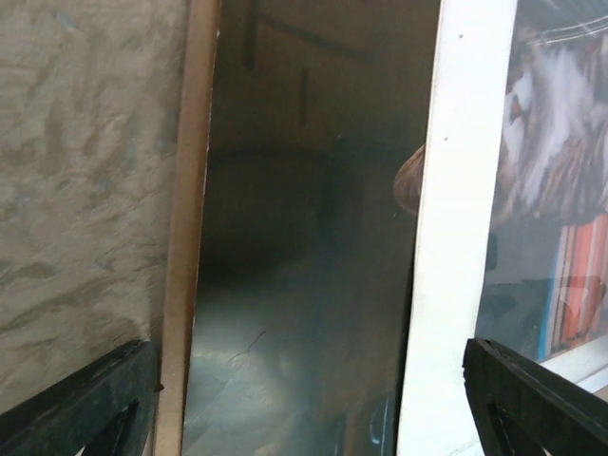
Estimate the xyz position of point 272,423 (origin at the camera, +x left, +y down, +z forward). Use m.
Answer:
(0.011, 0.064, 0.121)

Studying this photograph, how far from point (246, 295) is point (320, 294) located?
0.088 ft

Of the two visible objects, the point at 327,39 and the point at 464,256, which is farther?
the point at 464,256

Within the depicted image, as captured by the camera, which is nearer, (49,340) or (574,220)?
(49,340)

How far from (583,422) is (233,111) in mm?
97

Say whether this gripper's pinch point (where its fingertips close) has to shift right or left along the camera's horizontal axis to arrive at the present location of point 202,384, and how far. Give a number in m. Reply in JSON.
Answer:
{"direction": "left", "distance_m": 0.031}

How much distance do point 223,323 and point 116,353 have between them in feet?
0.103

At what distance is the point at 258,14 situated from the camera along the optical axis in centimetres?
10.0

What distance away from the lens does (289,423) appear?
0.409ft

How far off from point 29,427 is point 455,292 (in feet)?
0.509

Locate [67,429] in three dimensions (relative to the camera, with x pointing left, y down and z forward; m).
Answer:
(0.040, 0.034, 0.062)

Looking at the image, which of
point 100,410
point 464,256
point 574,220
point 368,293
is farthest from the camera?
point 574,220

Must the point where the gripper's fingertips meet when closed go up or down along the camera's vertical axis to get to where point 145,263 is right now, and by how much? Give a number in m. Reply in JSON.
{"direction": "up", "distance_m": 0.025}

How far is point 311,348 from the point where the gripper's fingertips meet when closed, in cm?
3.1

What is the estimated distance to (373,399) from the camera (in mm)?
146

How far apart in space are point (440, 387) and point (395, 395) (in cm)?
2.9

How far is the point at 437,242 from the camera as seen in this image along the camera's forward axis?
0.154m

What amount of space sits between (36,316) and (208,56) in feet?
0.244

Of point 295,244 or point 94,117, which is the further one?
point 295,244

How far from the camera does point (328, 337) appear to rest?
12.9 cm

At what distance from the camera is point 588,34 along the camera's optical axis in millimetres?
201

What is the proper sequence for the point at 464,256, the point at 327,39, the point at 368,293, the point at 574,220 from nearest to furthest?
the point at 327,39, the point at 368,293, the point at 464,256, the point at 574,220

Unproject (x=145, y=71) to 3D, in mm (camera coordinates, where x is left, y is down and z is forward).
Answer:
(38, -38, 88)

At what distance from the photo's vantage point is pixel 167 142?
0.305ft

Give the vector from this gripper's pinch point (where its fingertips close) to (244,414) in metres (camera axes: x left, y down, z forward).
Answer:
(0.020, 0.024, 0.019)

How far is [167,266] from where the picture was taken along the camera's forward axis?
97 mm

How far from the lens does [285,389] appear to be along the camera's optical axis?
4.80 inches
